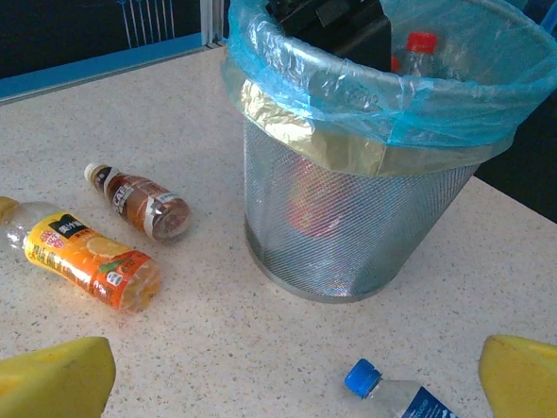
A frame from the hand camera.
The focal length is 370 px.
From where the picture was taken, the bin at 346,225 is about 31.5 cm away.
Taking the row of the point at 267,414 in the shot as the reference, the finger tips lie above it.
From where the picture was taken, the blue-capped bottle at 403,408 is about 30.6 cm away.
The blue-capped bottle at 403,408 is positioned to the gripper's right.
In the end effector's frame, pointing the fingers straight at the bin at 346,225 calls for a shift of 4.6 cm to the right and 7.2 cm down.
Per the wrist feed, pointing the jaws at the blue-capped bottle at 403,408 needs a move down.
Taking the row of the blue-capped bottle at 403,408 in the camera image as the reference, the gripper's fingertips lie above it.
